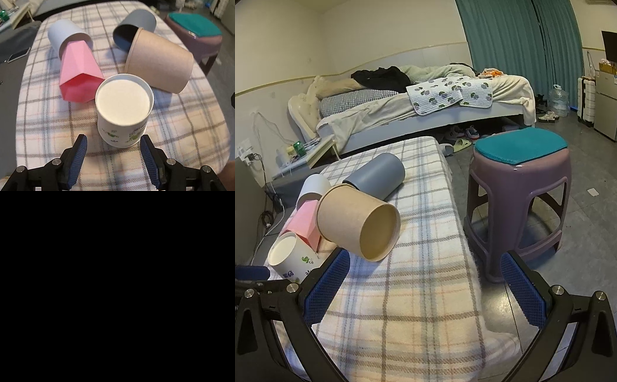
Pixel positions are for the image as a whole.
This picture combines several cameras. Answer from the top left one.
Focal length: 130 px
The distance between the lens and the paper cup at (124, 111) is 109 mm.
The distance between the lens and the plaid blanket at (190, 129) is 177 mm.
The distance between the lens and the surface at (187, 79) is 155 mm.
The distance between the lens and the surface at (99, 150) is 166 mm.
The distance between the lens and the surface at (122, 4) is 392 mm.
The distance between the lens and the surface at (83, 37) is 204 mm.
